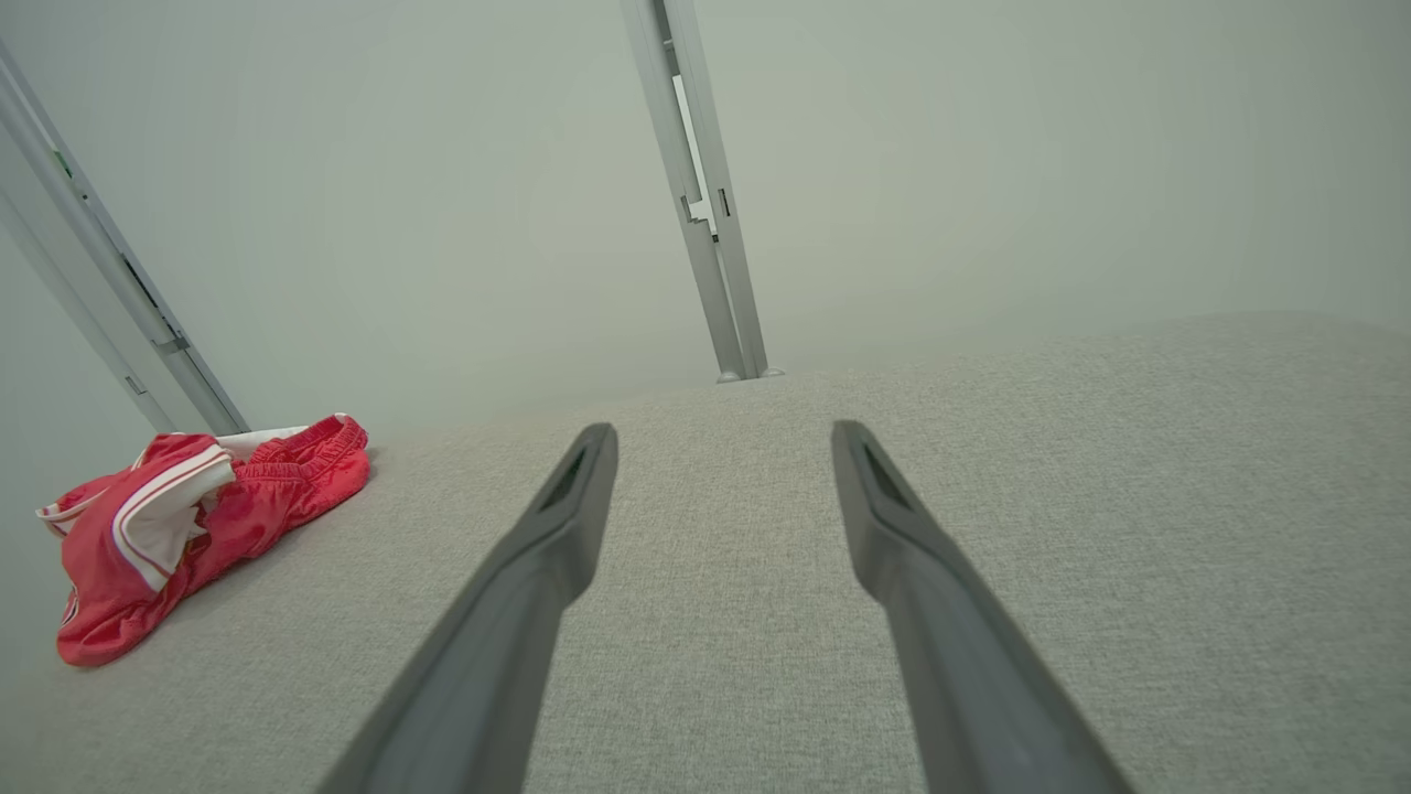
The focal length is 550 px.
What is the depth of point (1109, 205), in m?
0.64
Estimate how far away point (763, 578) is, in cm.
27.6
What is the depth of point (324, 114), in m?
0.75
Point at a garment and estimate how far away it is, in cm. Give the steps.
Position in the image: (189, 514)
Edge pixels: (150, 443), (227, 568)
Span in pixels = √((227 − 150)² + (568 − 443)²) = 147 px
True span ≈ 10.7 cm
Distance from the camera = focal length × true span ÷ span in pixels = 550 × 10.7 ÷ 147 = 40.0 cm
